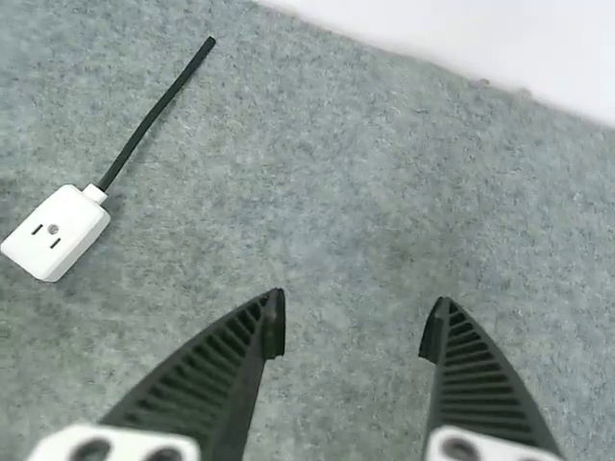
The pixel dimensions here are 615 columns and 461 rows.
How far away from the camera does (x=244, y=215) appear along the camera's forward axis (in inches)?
10.87

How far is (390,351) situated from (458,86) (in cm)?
20.2

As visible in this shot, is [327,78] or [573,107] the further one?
[573,107]

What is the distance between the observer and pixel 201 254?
266mm

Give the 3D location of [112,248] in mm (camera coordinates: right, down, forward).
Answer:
(-120, 10, 257)

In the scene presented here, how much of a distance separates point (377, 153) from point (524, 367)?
17.6 centimetres

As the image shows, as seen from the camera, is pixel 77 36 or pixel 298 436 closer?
pixel 298 436

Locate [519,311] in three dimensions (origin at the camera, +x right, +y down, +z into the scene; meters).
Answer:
(0.139, 0.056, 0.299)

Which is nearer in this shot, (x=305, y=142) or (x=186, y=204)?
(x=186, y=204)

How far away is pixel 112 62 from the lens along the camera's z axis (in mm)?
281

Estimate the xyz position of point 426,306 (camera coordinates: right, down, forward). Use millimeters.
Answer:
(72, 50, 287)

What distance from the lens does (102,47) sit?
0.282 meters

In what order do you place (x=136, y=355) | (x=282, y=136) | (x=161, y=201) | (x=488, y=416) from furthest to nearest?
1. (x=282, y=136)
2. (x=161, y=201)
3. (x=136, y=355)
4. (x=488, y=416)

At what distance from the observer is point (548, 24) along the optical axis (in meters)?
0.279

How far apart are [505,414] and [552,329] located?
0.256 metres

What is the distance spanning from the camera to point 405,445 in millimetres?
266

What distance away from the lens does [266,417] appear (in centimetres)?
25.4

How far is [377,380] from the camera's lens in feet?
0.888

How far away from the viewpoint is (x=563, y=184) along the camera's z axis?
328mm

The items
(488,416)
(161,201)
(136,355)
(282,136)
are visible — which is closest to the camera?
(488,416)

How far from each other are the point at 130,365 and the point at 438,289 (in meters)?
0.196

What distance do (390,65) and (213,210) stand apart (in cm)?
16.8

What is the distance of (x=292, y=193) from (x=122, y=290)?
0.388 ft
